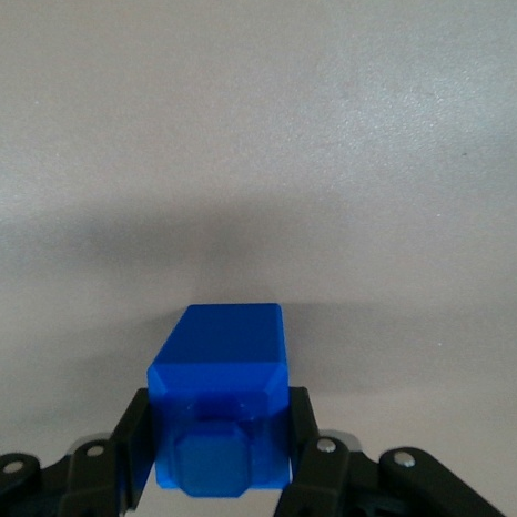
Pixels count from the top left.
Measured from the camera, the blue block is 0.14 m away.
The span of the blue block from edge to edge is 0.04 m.
